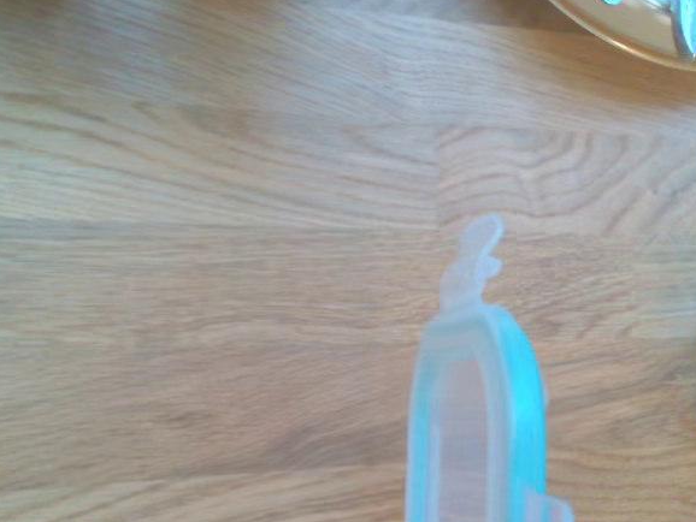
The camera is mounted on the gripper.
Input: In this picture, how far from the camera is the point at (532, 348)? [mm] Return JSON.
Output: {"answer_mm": 328}
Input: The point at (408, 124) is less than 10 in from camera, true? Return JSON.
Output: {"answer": false}
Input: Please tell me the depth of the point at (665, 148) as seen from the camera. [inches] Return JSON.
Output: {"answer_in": 14.3}
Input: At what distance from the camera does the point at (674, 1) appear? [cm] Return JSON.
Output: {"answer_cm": 31.5}
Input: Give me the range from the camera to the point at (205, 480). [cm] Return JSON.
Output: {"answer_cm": 28.5}
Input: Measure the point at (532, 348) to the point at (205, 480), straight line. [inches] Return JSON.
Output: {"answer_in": 6.1}
